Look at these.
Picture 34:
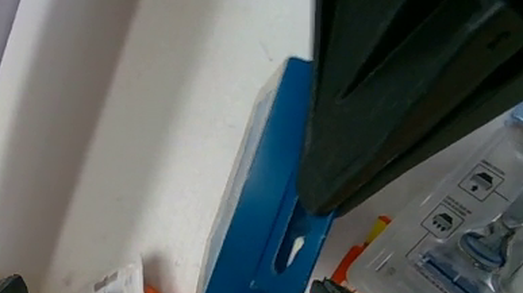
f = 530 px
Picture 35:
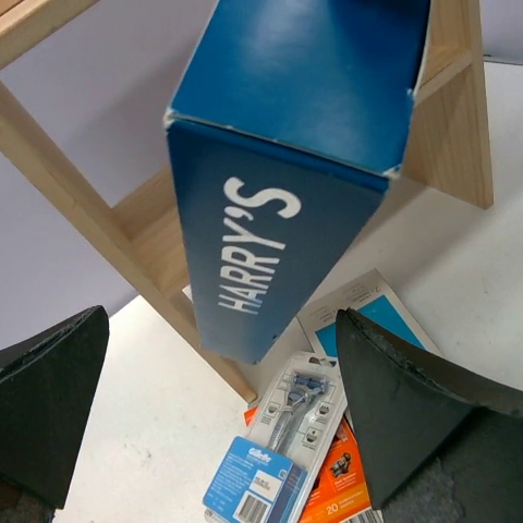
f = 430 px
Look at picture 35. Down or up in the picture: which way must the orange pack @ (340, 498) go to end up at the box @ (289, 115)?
up
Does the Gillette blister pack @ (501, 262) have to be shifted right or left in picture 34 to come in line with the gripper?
left
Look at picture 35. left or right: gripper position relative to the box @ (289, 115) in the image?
left
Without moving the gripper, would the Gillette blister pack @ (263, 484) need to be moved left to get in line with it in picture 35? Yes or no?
yes
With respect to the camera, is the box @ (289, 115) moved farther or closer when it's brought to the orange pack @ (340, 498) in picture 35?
farther
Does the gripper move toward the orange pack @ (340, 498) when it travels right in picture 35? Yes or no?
yes
